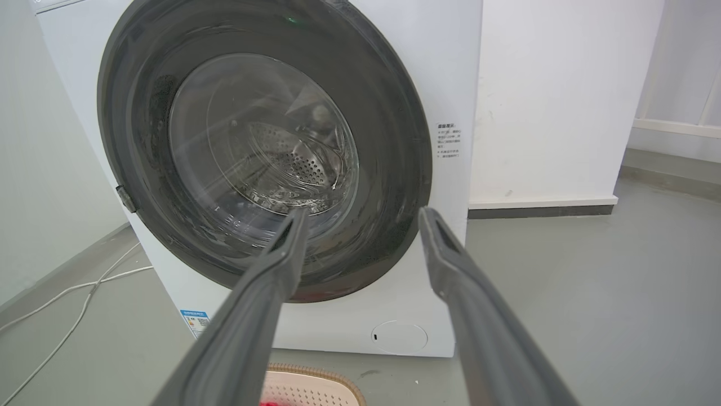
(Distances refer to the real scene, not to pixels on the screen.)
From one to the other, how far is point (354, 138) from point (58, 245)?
1394 mm

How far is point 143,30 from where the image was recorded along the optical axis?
1.108 feet

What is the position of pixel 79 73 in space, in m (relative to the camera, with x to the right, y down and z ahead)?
(-0.427, -0.194, 0.404)

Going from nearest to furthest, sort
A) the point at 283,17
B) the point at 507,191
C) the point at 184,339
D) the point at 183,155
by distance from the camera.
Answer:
the point at 283,17 → the point at 183,155 → the point at 184,339 → the point at 507,191

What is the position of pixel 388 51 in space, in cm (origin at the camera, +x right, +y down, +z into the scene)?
(3.2, -15.9, 29.4)

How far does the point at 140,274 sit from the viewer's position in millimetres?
1023

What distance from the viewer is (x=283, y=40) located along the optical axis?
325mm

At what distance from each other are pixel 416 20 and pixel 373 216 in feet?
0.825

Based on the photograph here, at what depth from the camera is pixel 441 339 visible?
557 mm

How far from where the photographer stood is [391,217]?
39.3cm

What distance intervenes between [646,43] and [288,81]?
3.325ft

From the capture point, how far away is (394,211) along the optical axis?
15.24 inches

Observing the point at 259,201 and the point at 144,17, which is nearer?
the point at 144,17

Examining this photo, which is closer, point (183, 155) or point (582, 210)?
point (183, 155)

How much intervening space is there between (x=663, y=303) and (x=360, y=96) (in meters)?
0.899

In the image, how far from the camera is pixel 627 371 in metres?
0.527

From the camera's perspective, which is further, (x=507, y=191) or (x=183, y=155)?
(x=507, y=191)

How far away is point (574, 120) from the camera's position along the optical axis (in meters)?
0.866

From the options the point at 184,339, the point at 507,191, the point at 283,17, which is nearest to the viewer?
the point at 283,17

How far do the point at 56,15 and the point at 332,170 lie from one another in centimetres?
46.4

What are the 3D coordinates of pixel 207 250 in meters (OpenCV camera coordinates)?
(-0.270, 0.089, 0.493)

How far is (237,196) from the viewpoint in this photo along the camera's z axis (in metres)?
0.509

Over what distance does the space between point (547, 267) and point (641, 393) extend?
0.365m
